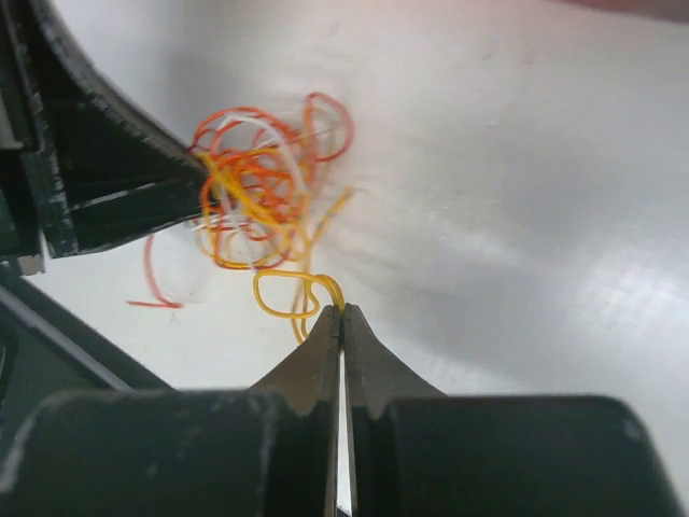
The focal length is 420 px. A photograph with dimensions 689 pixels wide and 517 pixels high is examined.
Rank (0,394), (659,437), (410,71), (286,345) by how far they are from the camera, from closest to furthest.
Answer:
(659,437), (410,71), (286,345), (0,394)

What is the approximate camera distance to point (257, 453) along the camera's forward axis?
0.031m

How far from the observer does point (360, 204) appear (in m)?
0.206

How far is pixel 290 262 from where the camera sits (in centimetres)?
22.3

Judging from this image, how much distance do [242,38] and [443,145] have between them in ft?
0.423

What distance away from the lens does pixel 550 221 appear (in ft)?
0.565

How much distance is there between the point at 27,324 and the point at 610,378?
38.7 centimetres

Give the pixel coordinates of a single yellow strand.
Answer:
(289,293)

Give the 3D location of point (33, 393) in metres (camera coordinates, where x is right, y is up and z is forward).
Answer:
(-0.241, -0.100, 0.322)

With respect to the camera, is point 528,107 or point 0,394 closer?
point 528,107

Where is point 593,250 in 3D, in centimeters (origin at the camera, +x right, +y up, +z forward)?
(9.9, 0.6, 16.7)

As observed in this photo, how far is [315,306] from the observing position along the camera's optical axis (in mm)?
220

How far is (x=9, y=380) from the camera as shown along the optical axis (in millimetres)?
334

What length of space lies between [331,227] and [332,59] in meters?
0.083

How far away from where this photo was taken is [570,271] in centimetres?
17.0

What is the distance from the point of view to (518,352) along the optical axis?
0.180m

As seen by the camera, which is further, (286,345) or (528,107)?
(286,345)

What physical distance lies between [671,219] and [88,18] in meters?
0.349
